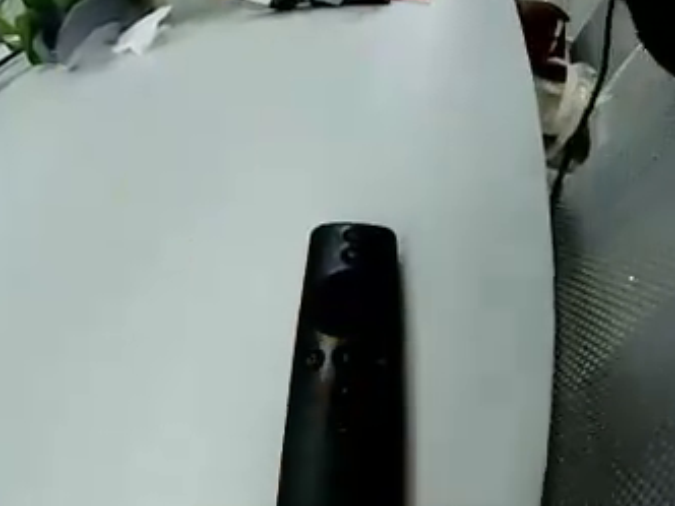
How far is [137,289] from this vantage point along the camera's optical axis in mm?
172

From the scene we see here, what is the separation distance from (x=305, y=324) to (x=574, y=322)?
0.113m

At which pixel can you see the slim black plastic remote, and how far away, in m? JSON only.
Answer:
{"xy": [340, 399], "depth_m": 0.116}

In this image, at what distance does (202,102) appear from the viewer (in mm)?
291

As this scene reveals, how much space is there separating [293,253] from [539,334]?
107 millimetres

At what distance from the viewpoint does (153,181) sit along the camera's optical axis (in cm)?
22.6

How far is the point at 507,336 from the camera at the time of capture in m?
0.154

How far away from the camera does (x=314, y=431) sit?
0.110 m

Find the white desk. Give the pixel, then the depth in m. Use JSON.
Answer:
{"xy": [55, 338], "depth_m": 0.156}

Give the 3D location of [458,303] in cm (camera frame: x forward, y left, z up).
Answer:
(16.5, -4.8, -2.0)

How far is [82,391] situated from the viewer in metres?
0.139

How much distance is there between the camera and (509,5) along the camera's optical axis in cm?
54.2

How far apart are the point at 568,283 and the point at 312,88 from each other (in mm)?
218

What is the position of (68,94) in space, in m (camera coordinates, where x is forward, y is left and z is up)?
(0.346, 0.264, 0.166)

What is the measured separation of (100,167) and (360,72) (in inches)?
8.00

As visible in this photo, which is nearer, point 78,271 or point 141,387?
point 141,387

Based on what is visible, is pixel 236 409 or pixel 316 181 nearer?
pixel 236 409

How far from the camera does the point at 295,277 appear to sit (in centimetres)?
17.4

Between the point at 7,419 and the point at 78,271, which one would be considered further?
the point at 78,271
